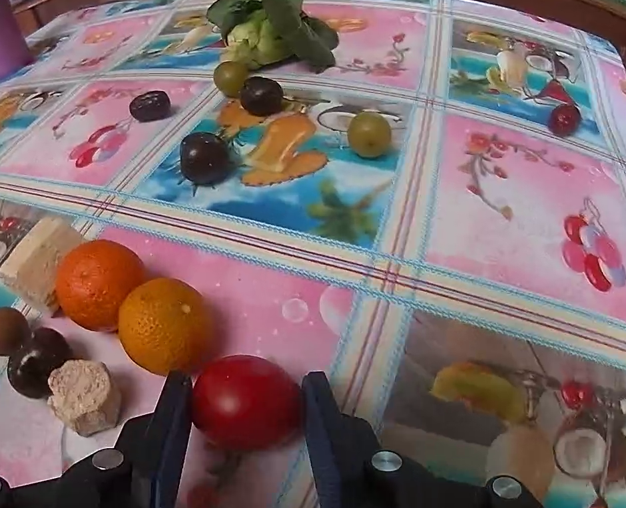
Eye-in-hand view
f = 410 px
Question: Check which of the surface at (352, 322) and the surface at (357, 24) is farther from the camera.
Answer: the surface at (357, 24)

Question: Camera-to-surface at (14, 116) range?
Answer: 28.6 cm

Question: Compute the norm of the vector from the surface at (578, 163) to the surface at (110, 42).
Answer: 46.3 cm

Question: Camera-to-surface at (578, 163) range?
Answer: 21.3 cm

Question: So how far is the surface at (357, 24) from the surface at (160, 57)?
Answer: 17.9 cm

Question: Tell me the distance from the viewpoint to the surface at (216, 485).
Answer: 11.0 cm

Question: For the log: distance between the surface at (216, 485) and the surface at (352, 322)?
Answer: 7.4 cm

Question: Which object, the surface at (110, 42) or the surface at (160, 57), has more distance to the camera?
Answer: the surface at (110, 42)

